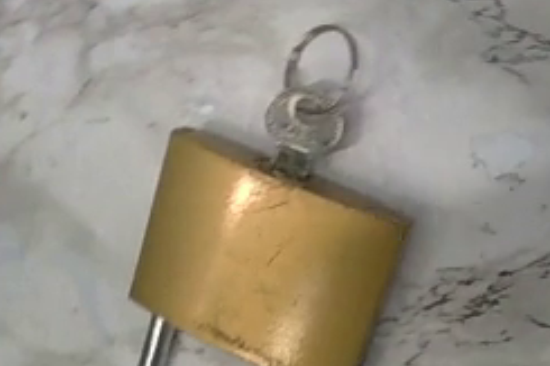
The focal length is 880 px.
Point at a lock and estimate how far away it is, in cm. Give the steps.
Position in the image: (272, 263)
Edge pixels: (145, 239), (381, 303)
Size in pixels = √((381 − 145)² + (303 − 239)²) = 245 px
Actual size ≈ 6.6 cm
Distance = focal length × actual size ÷ size in pixels = 880 × 6.6 ÷ 245 = 23.7 cm
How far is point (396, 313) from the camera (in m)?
0.23
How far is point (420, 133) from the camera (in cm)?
22.1
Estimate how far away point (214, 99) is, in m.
0.24
